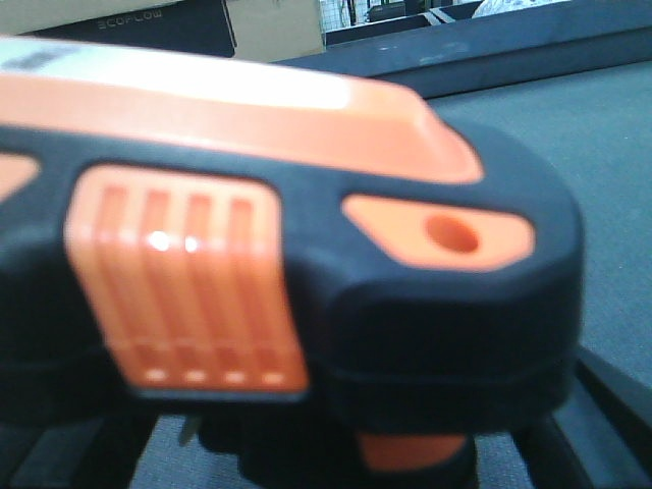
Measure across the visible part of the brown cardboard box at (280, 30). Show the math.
Physical size: about 10.9 cm
Edge pixels: (233, 30), (320, 30)
Apparent size = 320 - 233 = 87 px
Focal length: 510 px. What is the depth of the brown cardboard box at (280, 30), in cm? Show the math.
Depth = focal length * physical size / apparent size = 510 * 10.9 / 87 = 63.9 cm
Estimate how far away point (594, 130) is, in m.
0.464
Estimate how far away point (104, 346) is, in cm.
5.4
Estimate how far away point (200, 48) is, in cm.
64.3
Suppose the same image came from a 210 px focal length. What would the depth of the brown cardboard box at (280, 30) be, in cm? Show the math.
Depth = focal length * physical size / apparent size = 210 * 10.9 / 87 = 26.3 cm
